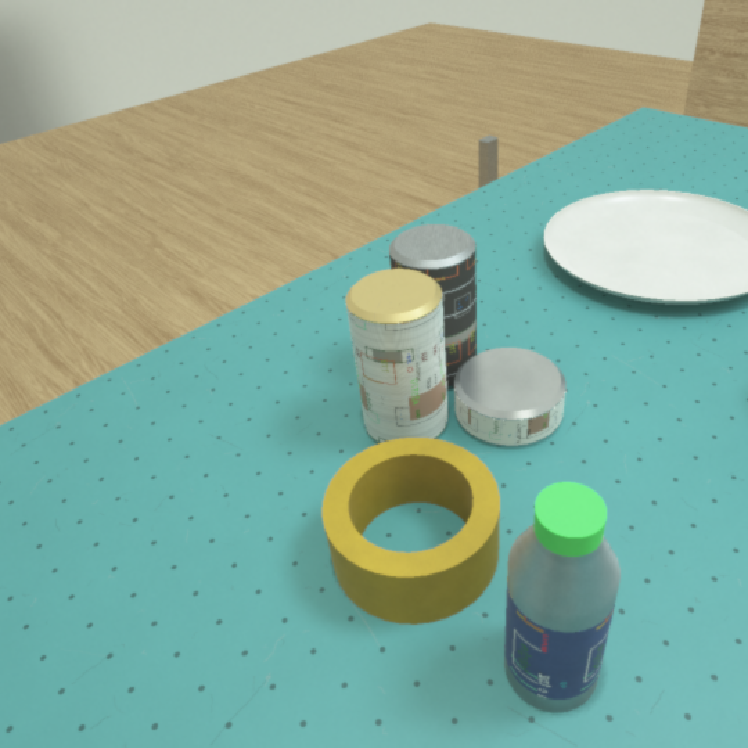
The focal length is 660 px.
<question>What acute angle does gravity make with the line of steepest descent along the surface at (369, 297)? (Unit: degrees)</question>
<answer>90</answer>
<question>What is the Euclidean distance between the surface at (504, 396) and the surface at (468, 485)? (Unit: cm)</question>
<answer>10</answer>
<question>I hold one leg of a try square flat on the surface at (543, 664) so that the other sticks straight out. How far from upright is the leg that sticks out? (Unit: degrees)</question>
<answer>90</answer>
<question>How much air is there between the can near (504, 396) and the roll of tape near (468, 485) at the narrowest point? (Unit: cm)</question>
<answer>5</answer>
